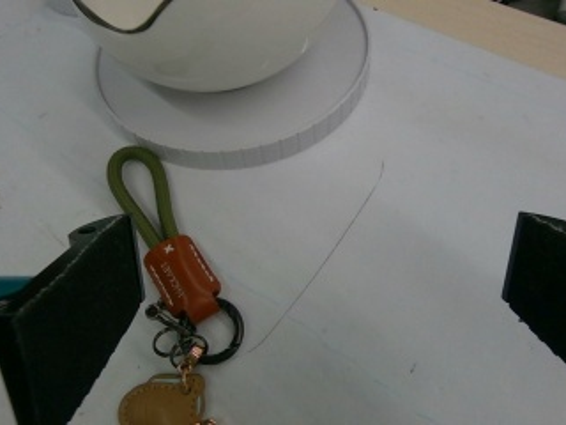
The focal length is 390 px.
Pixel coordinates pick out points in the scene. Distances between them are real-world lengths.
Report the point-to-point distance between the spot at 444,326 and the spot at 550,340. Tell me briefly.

Roughly 8.5cm.

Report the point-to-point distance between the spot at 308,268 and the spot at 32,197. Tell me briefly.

Roughly 15.2cm.

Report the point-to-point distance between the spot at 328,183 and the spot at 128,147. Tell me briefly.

Roughly 10.8cm.

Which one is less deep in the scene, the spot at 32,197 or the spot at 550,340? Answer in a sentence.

The nearer one is the spot at 550,340.

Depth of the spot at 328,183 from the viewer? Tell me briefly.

19.8cm, roughly.

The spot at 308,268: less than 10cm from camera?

no

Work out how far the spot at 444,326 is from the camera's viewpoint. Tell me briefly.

About 16.2cm.

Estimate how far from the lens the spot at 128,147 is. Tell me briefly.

20.5cm.

